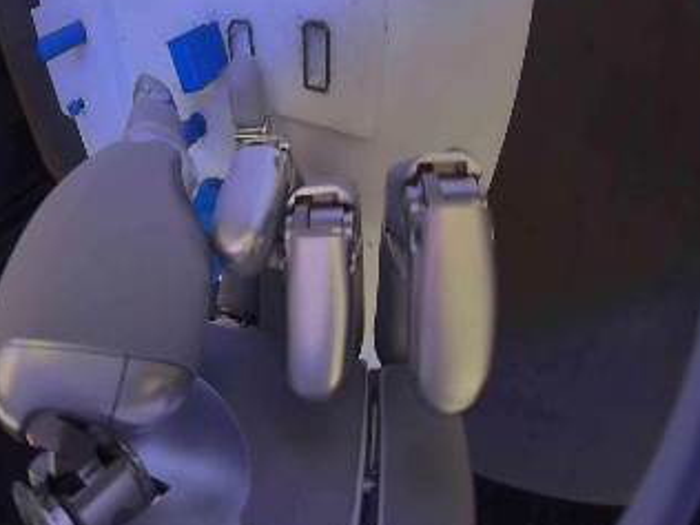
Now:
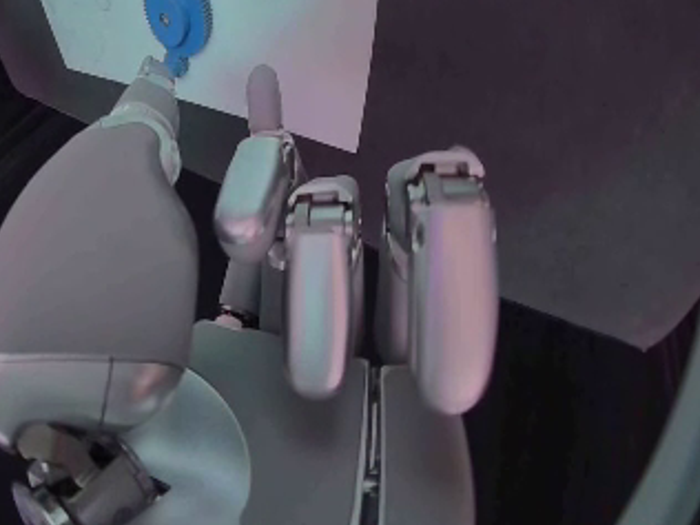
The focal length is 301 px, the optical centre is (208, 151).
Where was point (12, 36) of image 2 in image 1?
[47, 136]
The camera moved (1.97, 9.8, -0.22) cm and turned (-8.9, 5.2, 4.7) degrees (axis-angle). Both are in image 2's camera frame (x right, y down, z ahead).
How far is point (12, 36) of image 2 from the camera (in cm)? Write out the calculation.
In image 1: (47, 136)
Lens distortion: too large to triangulate
Estimated depth ≈ 46.7 cm
